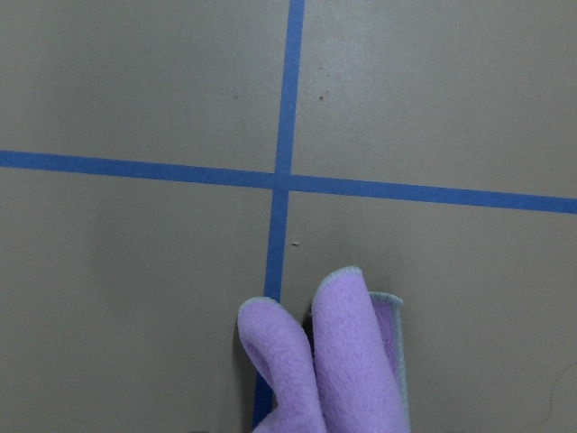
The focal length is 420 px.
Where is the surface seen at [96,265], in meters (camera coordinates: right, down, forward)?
(-0.112, 0.029, 0.241)

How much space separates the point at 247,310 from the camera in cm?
22.1

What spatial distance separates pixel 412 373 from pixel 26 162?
0.853 ft

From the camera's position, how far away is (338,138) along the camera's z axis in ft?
0.860

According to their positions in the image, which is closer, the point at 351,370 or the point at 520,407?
the point at 351,370

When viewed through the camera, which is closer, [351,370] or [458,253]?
[351,370]

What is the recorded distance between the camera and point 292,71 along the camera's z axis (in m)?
0.266

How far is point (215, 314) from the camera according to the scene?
242mm

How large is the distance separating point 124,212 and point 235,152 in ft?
0.246

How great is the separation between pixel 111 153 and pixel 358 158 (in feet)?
0.494

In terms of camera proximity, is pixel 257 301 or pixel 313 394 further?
pixel 257 301

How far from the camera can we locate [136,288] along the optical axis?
0.241 meters

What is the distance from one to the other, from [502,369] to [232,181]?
0.650 feet

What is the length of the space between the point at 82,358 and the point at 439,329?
0.207 meters

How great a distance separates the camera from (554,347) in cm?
25.4

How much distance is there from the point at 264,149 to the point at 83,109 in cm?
11.2

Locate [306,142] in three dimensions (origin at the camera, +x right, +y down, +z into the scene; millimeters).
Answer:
(11, -45, 260)

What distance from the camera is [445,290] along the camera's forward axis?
0.254 metres

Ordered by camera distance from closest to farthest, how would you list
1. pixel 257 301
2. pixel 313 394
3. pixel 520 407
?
pixel 313 394 < pixel 257 301 < pixel 520 407

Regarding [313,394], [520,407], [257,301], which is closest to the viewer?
[313,394]

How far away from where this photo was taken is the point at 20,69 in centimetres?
25.4

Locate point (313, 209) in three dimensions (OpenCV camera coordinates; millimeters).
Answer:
(14, -3, 255)

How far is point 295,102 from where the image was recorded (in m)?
0.264
